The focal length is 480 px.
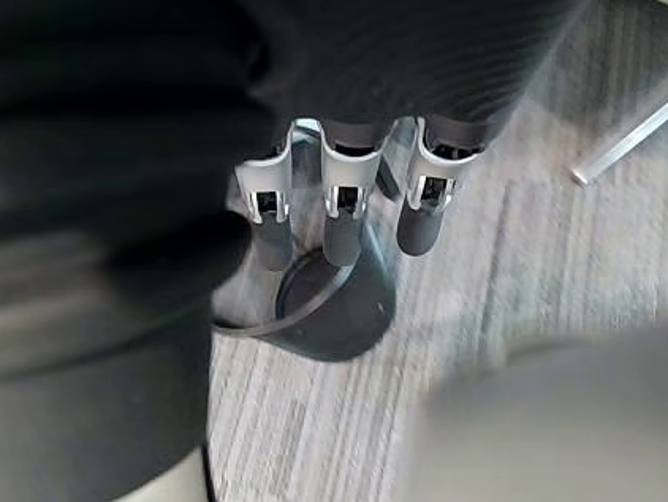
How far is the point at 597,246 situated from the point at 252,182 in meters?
0.56

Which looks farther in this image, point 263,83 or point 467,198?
point 467,198

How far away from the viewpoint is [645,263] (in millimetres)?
560

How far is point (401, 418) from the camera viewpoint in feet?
1.92

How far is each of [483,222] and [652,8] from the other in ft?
1.16

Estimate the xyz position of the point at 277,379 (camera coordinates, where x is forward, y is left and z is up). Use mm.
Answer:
(659, 80, -181)

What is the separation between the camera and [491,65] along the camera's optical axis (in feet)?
0.23

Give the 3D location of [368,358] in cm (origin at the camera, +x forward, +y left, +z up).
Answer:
(62.7, -4.4, -14.4)

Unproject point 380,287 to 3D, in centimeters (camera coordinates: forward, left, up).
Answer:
(60.7, -5.8, -4.7)

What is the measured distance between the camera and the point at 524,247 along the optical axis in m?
0.61

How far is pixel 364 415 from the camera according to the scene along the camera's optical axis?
1.974 feet

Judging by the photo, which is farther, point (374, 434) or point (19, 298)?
point (374, 434)

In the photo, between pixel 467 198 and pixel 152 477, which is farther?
pixel 467 198

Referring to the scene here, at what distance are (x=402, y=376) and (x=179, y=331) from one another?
0.57 m

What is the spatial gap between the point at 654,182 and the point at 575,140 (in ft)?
0.35

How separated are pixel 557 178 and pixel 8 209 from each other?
667 mm

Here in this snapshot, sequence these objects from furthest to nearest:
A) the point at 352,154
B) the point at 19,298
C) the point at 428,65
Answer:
the point at 352,154 → the point at 428,65 → the point at 19,298

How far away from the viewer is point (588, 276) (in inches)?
22.56

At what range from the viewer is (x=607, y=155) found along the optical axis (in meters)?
0.60

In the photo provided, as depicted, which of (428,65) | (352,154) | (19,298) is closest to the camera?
(19,298)

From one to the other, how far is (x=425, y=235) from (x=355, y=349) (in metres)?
0.46

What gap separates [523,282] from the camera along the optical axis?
59.5 centimetres

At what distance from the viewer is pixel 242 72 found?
54 mm
